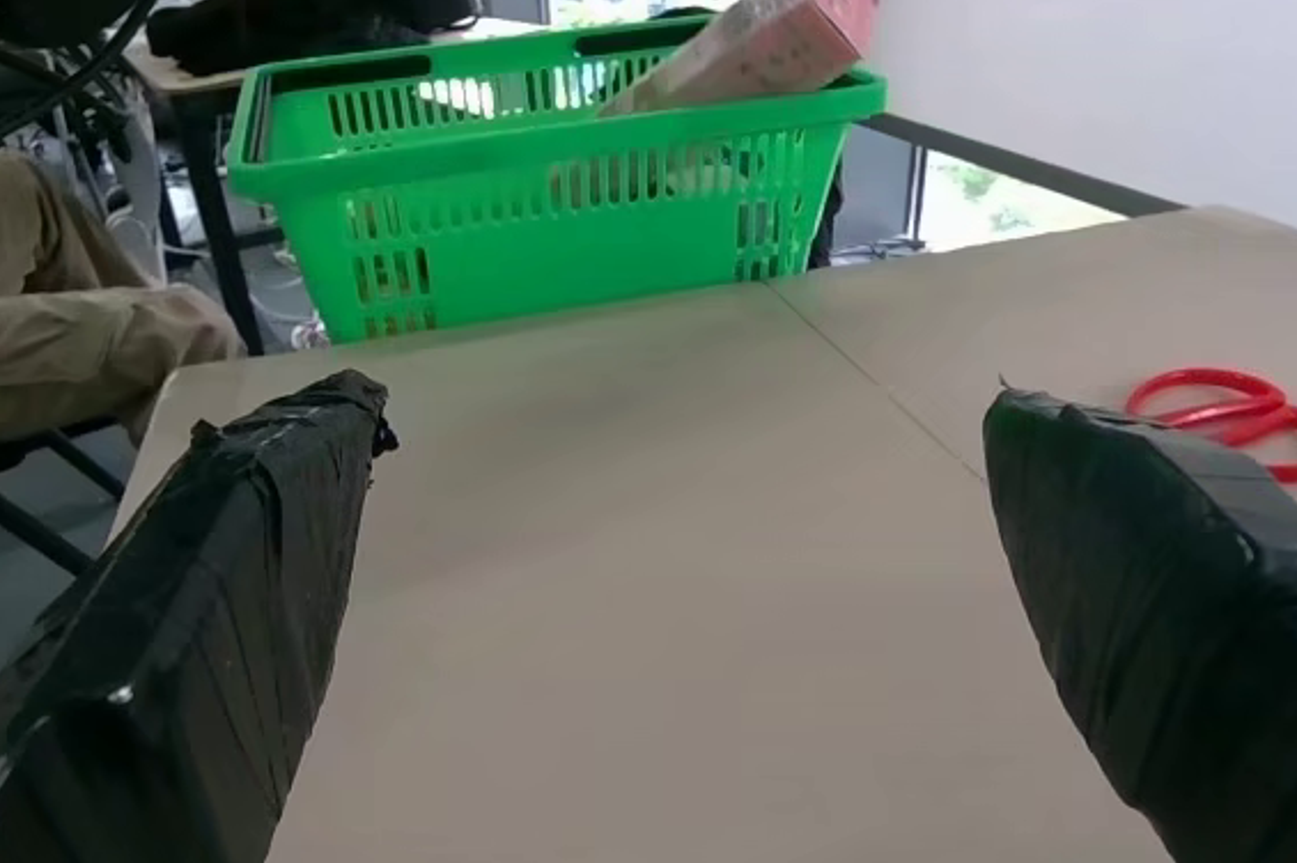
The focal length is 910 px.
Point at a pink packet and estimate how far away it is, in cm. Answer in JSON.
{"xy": [790, 37], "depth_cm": 51.0}
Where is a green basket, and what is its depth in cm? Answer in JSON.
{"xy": [453, 187], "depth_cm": 52.3}
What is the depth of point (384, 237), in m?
0.529
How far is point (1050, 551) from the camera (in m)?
0.086
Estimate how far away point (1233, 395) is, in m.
0.424
